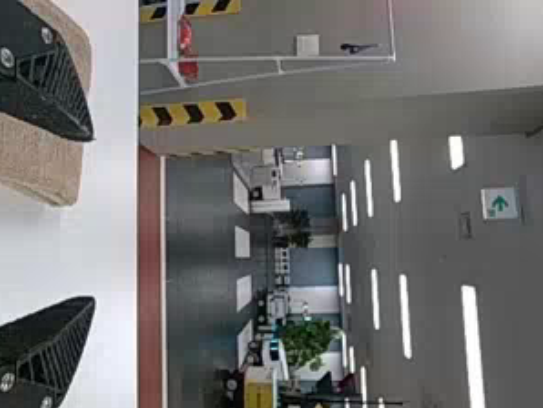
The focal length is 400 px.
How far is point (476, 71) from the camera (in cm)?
205.9
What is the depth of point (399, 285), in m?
6.416
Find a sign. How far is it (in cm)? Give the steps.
Pixel: (500, 197)
Endpoints: (483, 204), (518, 204)
Apparent size = 518 − 483 = 35 px
Real size ≈ 23.5 cm
Depth = focal length × real size ÷ apparent size = 400 × 23.5 ÷ 35 = 268.6 cm
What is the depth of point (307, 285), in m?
11.547
